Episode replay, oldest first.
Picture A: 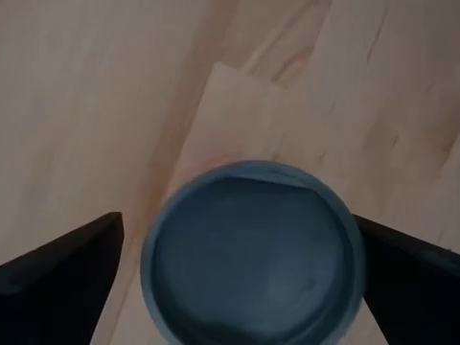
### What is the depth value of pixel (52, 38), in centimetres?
Estimated at 15.8 cm.

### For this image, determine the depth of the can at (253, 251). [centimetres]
Maybe 9.8 cm.

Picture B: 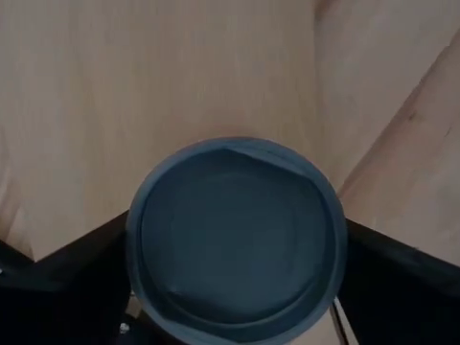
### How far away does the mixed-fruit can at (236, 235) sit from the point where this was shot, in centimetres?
Approximately 9.4 cm.

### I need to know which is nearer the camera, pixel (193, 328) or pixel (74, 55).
Pixel (193, 328) sits closer.

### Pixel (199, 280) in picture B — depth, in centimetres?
Roughly 9.4 cm from the viewpoint.

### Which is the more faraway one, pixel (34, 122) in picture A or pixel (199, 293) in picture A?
Pixel (34, 122) in picture A lies farther out.

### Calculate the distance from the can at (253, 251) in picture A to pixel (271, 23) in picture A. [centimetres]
About 12.6 cm apart.

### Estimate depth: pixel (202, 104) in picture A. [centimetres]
Looks like 16.8 cm.

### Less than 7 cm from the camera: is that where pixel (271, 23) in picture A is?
no

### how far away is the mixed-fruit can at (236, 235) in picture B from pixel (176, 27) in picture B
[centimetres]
It's about 12.5 cm.

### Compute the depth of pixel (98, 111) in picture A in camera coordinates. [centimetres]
Roughly 16.3 cm from the viewpoint.

